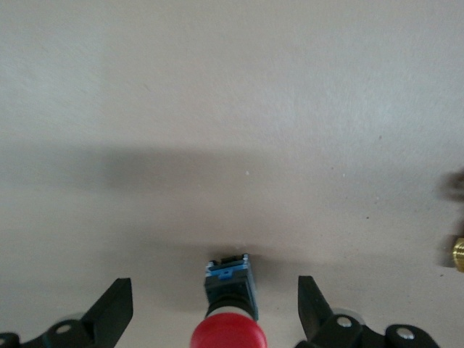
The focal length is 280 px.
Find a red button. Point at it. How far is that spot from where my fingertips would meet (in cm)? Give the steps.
Where the fingertips would meet: at (216, 283), depth: about 16.4 cm
Red button: at (225, 330), depth: about 13.2 cm
Forward = object depth - fingertip depth = 13.2 - 16.4 = -3.2 cm
Right of the fingertips: about 0.6 cm
Down from the fingertips: about 1.0 cm
Total distance = sqrt(forward^2 + right^2 + down^2) = sqrt((-3.2)^2 + 0.6^2 + 1.0^2) = 3.4 cm
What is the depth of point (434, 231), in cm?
19.9
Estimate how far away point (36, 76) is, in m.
0.190
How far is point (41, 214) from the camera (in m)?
0.205
